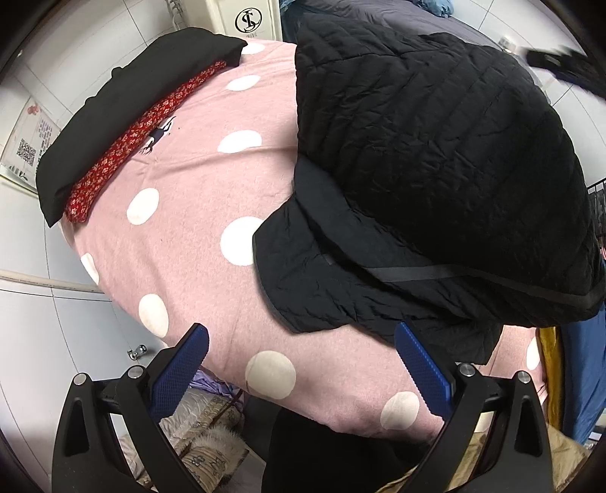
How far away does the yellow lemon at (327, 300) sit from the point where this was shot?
No yellow lemon in view, so I can't say.
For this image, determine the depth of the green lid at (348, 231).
The camera can't see the green lid from here.
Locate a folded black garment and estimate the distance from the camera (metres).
(125, 114), 0.287 metres
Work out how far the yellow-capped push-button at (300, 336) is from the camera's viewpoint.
I don't see the yellow-capped push-button anywhere in the frame.
